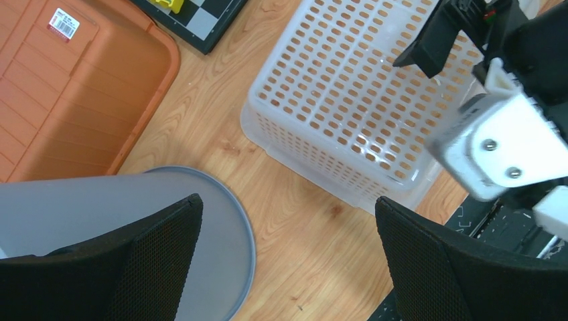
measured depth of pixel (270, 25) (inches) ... 16.2
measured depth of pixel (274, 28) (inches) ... 16.1
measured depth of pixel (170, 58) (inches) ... 16.8
